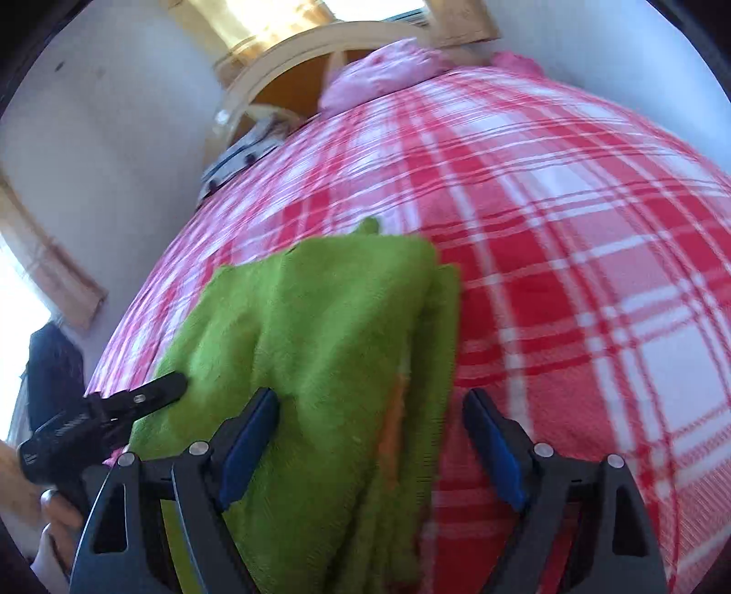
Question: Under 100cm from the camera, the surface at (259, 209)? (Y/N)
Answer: Y

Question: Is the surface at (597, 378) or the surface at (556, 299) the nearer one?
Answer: the surface at (597, 378)

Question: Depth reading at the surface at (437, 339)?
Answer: 11.7cm

